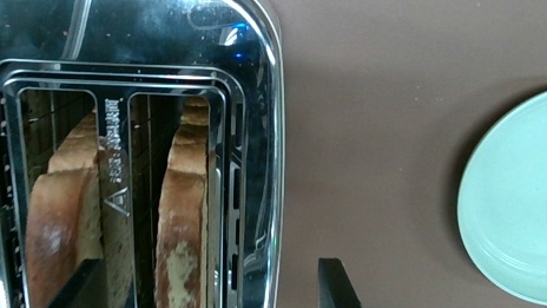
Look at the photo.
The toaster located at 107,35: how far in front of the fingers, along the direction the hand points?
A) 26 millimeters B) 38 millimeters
B)

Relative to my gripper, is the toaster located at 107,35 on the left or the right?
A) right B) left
B)

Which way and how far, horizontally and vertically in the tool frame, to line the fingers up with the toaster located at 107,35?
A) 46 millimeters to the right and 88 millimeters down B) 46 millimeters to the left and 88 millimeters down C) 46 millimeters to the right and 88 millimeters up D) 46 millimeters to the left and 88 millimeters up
D)

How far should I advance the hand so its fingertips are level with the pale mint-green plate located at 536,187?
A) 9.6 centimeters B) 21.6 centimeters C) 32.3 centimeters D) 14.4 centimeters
B)

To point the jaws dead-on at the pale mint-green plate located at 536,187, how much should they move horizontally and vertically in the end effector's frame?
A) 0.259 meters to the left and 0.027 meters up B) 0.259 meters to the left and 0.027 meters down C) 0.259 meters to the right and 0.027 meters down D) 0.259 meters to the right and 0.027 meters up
C)

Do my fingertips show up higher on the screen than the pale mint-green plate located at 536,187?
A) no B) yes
A)

